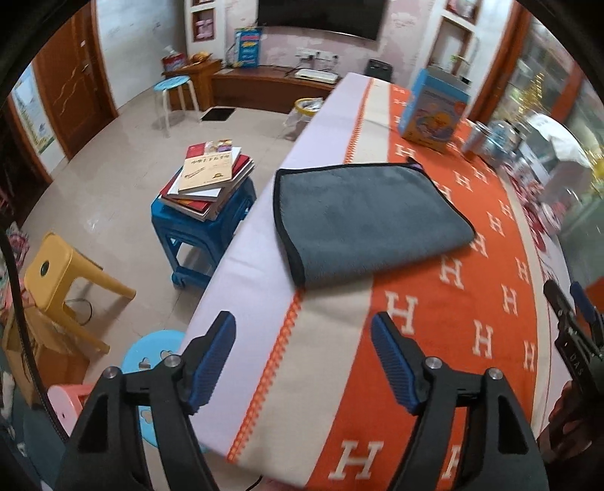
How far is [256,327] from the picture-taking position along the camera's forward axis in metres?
0.227

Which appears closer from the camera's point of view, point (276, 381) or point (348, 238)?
point (276, 381)

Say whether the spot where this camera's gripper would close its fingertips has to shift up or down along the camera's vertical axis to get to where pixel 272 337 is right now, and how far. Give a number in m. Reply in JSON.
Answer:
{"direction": "down", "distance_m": 0.047}

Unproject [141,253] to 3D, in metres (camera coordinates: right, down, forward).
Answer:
(-0.878, -0.012, 1.066)

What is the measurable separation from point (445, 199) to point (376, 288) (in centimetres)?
22.3

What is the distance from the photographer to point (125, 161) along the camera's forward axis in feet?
4.712

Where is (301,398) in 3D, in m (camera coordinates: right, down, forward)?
(0.001, 0.138, 0.195)

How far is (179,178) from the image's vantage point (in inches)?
22.31

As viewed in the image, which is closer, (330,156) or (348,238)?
(348,238)

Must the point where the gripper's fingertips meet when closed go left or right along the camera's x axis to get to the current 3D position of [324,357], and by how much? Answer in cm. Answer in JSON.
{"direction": "right", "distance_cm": 2.5}

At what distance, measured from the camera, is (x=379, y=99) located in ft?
1.899

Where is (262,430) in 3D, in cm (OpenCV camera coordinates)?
(-3.6, 16.7, 17.4)

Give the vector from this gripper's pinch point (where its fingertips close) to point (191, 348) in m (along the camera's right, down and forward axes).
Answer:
(-0.042, 0.002, -0.052)

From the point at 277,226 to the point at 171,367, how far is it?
0.214 metres

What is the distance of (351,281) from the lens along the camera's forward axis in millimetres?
261

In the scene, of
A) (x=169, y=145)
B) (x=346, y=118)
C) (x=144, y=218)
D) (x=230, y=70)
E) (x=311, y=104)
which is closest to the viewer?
(x=346, y=118)

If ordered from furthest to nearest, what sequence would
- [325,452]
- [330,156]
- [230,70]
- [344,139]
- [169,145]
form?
[230,70] > [169,145] > [344,139] > [330,156] > [325,452]

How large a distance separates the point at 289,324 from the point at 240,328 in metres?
0.051

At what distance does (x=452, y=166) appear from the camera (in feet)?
1.420

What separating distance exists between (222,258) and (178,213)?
0.453 metres

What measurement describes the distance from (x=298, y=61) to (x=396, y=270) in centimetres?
232.4

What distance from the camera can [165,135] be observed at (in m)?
1.614

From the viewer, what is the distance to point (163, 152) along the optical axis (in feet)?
4.896

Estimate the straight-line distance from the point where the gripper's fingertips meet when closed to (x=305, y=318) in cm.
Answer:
11.0

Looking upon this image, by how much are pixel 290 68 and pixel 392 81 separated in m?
0.972

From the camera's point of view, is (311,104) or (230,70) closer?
(311,104)

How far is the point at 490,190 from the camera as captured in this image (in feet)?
1.368
